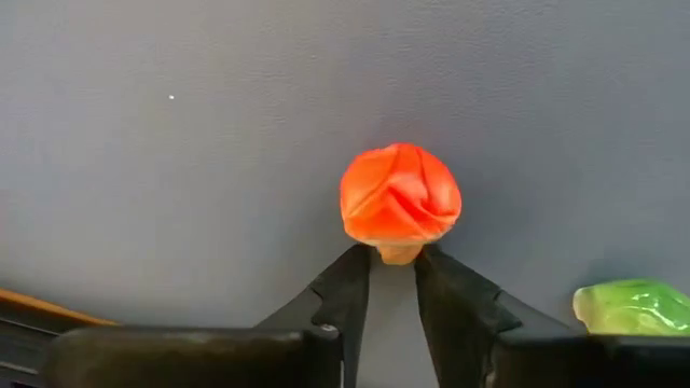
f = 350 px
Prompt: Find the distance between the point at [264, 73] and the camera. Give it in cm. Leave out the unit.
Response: 7.6

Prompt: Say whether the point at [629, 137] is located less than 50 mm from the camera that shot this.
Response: No.

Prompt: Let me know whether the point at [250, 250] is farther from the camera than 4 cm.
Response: Yes.

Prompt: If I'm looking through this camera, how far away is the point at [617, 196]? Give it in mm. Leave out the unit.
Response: 90

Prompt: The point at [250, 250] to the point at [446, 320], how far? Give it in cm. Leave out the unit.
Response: 5.9

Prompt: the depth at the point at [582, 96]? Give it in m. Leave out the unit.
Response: 0.078

